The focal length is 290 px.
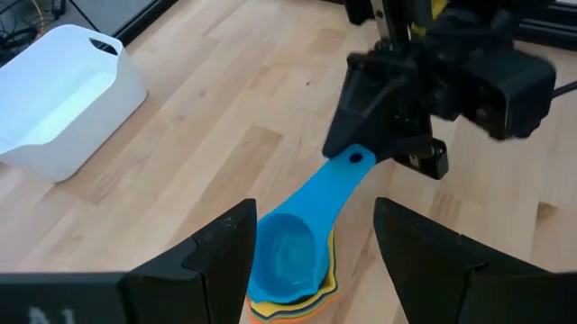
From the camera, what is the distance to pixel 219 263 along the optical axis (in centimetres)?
6.6

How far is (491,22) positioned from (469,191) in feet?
0.552

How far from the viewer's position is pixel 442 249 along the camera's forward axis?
0.221ft

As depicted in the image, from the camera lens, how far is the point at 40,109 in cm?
41.8

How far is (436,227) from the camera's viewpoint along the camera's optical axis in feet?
0.261

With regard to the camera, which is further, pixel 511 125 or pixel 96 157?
pixel 96 157

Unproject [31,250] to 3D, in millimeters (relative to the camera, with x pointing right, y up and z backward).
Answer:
(-291, -96, -324)

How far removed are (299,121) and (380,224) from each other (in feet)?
0.951

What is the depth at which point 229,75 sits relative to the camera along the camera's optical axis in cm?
43.8

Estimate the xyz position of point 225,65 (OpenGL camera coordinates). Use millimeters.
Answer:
(-101, 154, -451)

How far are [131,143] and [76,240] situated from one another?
0.442ft

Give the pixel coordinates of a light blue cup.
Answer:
[287, 256]

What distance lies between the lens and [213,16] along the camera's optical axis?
0.521m

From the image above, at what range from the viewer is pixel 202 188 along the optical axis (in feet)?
1.129

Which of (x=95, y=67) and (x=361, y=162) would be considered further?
(x=95, y=67)

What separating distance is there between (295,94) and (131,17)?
0.354m

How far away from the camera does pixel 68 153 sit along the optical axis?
353 millimetres
